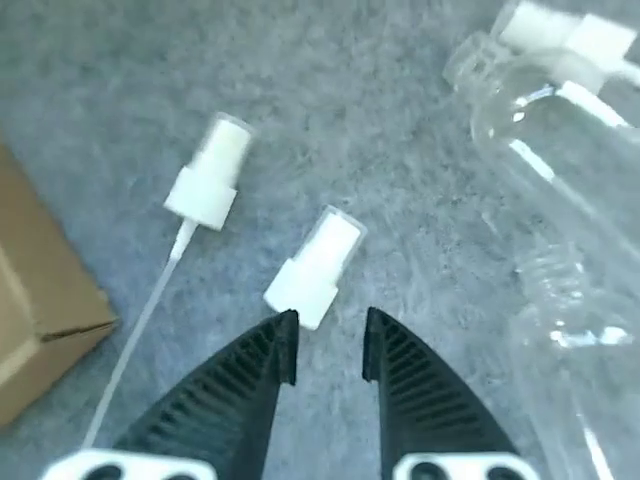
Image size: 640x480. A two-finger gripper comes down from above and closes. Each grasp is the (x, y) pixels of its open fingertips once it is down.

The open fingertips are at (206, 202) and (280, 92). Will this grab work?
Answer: No

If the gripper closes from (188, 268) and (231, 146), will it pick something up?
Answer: No

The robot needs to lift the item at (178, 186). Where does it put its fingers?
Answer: [[179, 154], [270, 196]]

